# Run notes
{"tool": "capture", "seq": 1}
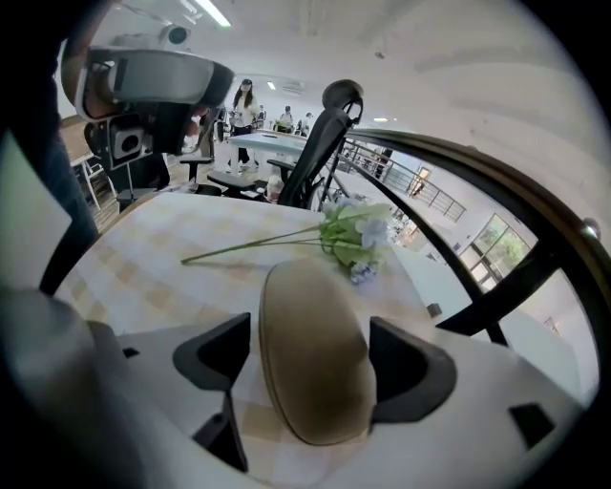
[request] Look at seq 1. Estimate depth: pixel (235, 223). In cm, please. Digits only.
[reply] 23.9
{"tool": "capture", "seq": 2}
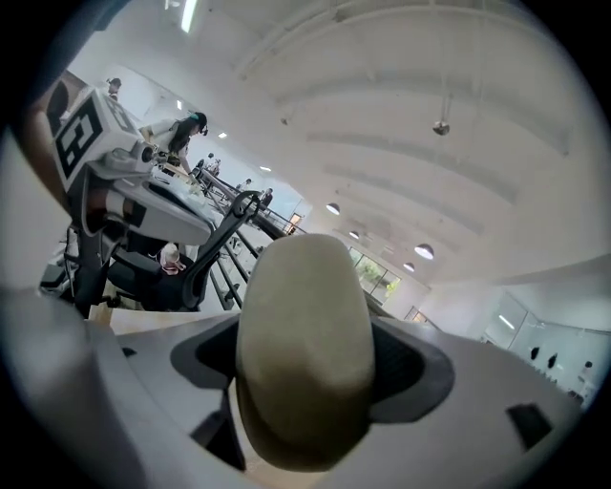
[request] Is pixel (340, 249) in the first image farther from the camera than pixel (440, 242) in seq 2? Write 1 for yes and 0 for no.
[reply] 0
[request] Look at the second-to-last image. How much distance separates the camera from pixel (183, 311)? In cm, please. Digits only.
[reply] 11.9
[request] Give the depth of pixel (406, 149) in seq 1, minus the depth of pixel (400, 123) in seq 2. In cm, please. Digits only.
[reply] -158.6
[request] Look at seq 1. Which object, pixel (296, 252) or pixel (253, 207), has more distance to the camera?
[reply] pixel (253, 207)
